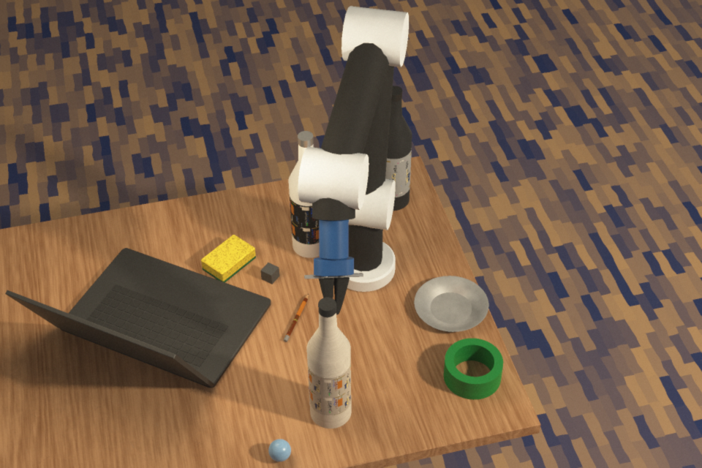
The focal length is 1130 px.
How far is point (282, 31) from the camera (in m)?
3.965
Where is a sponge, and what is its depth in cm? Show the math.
Location: (228, 258)
Edges: (209, 273), (247, 243)
Span in pixels = √((247 - 209)² + (273 - 243)²) = 48 px
Physical span ≈ 10.4 cm
Depth = focal length · physical span / span in pixels = 1130 · 10.4 / 48 = 244.8 cm
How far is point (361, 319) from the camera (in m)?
2.235
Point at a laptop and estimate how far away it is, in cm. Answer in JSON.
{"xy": [161, 316], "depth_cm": 223.0}
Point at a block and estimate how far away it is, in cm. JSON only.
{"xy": [270, 273], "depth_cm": 229.0}
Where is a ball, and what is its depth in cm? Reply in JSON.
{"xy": [279, 450], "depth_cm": 197.8}
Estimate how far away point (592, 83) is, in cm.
374.0
